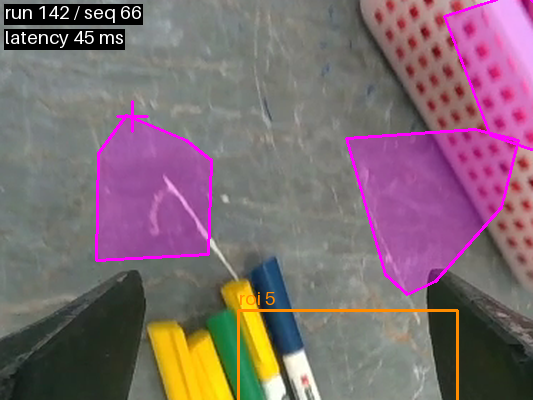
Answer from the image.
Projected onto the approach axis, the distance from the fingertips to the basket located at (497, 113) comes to 10.6 centimetres.
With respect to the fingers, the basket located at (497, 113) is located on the right.
